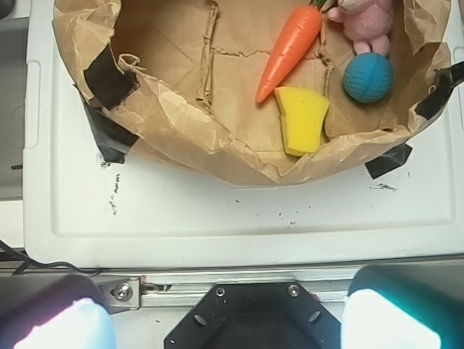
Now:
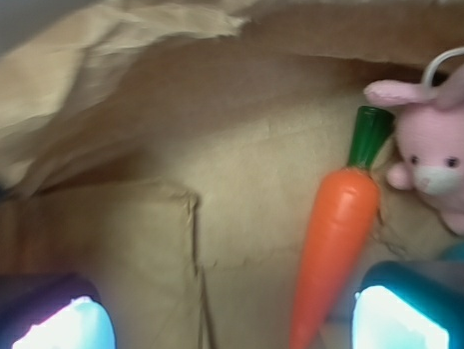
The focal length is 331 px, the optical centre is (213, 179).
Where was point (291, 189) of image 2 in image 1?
[274, 19]
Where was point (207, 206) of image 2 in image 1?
[223, 18]
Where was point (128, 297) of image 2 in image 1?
[164, 59]
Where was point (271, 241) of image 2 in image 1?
[257, 44]
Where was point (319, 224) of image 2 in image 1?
[286, 31]
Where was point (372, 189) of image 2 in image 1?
[318, 18]
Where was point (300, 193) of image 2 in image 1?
[279, 22]
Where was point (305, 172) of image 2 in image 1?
[284, 12]
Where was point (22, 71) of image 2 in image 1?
out of view
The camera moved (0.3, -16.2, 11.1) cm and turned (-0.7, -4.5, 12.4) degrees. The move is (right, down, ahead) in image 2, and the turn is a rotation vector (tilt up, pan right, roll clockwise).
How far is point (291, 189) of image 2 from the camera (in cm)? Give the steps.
Match in image 1: (274, 19)
Lens distortion: small
Corrected for the turn = (274, 19) rotated by (0.7, 4.5, -12.4) degrees = (264, -1)
Disparity in y = -1 - 189 = -190 px
Pixels from centre = -1 - 179 = -180 px
Depth = (focal length * move down - pixels from centre * move ahead) / disparity = (331 * (-16.2) - (-180) * 11.1) / (-190) = (-5362.2 - (-1998)) / (-190) = -3364.2 / (-190) = 17.7 cm
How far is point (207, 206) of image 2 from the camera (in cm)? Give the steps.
Match in image 1: (223, 18)
Lens distortion: small
Corrected for the turn = (223, 18) rotated by (0.7, 4.5, -12.4) degrees = (213, 12)
Disparity in y = 12 - 206 = -194 px
Pixels from centre = 12 - 179 = -167 px
Depth = (focal length * move down - pixels from centre * move ahead) / disparity = (331 * (-16.2) - (-167) * 11.1) / (-194) = (-5362.2 - (-1853.7)) / (-194) = -3508.5 / (-194) = 18.1 cm
